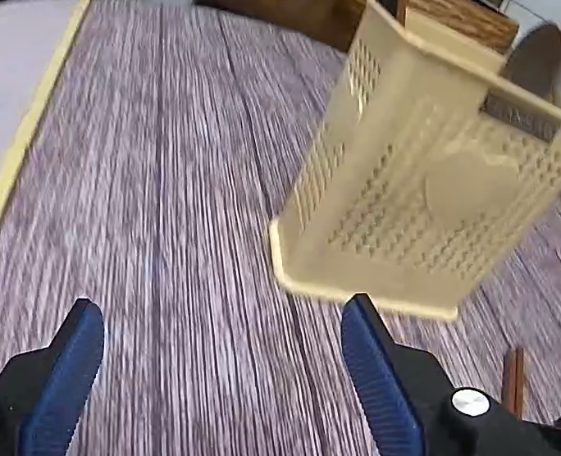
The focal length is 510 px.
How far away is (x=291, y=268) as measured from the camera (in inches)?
10.80

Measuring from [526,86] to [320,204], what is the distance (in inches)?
5.55

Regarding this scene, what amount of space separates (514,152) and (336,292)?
12.4 centimetres

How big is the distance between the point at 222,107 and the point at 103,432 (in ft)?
0.949

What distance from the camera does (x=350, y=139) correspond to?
0.747 ft

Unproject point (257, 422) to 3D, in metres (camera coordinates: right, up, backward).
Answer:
(-0.008, -0.085, -0.208)

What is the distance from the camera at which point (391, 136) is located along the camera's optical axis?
0.215 m

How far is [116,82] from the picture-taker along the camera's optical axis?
1.226 ft

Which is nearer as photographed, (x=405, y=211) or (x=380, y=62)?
(x=380, y=62)

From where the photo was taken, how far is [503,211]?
253mm

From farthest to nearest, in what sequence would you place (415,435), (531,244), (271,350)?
(531,244), (271,350), (415,435)

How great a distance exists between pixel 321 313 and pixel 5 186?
187mm

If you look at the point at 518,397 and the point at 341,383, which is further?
the point at 518,397

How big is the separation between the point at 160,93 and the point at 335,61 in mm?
308

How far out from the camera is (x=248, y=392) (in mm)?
218

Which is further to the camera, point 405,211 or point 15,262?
point 405,211

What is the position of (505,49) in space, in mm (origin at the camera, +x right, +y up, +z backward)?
(419, 310, -811)

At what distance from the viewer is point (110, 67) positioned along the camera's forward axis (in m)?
0.387

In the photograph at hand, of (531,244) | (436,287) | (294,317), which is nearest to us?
(294,317)

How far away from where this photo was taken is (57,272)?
22.0 centimetres

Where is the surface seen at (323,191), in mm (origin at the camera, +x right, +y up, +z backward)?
(21, 18, -247)

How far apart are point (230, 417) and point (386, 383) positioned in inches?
5.40

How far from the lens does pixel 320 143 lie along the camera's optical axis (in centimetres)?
26.7
